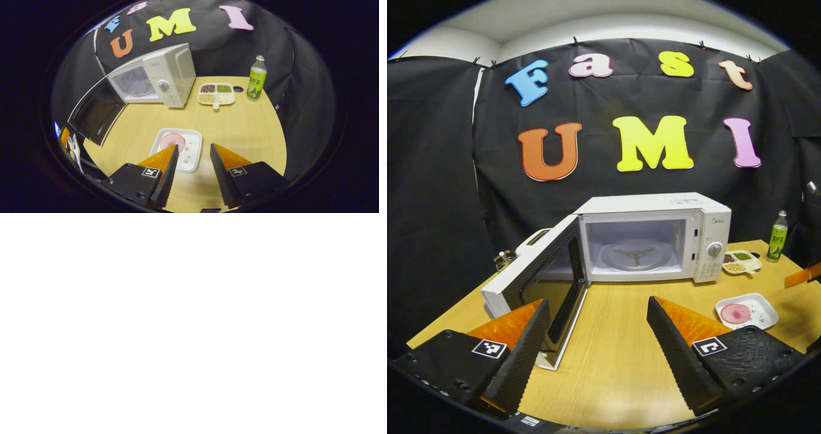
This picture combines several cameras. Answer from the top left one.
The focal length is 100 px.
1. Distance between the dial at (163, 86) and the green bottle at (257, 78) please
Around 12.8 inches.
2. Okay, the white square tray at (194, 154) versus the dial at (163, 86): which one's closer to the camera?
The white square tray.
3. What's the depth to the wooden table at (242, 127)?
Around 10.4 inches.
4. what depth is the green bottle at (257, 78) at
Around 10.0 inches.
